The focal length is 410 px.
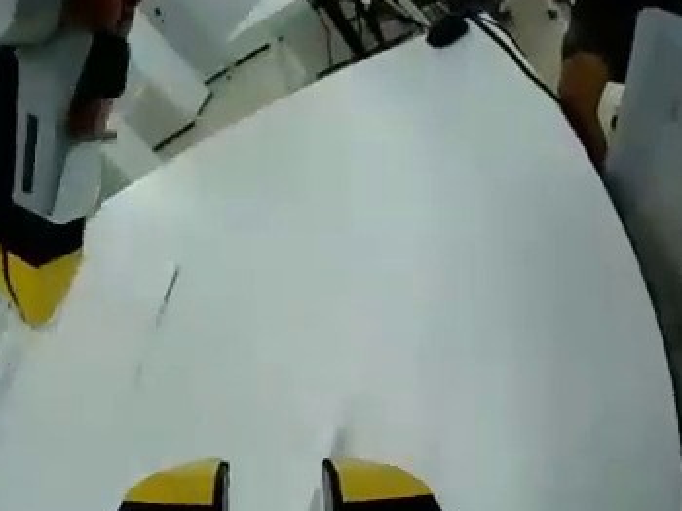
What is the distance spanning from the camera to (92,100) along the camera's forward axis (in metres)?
0.104

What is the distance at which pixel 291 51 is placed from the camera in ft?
6.924

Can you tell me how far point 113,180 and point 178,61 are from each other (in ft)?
6.294

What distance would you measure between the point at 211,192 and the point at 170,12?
421.6cm

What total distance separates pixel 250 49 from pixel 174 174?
3.865m

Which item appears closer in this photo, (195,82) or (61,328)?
(61,328)

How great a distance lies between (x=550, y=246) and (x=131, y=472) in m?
0.495

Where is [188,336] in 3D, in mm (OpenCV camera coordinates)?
(-195, 104, 498)

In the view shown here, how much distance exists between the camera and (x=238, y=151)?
804 millimetres

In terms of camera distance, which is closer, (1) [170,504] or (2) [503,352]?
(1) [170,504]

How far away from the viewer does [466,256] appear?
14.47 inches

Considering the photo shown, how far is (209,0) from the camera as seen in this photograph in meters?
3.645

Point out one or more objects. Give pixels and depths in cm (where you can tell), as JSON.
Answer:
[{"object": "table", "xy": [414, 250], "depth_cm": 40.6}, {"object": "black cable", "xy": [449, 30]}]

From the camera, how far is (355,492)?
9.1 centimetres

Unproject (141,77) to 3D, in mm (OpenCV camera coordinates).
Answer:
(-1831, -1747, 3345)

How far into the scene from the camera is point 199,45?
13.249 feet

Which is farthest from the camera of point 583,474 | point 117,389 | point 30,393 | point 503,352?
point 30,393

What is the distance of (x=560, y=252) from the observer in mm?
317
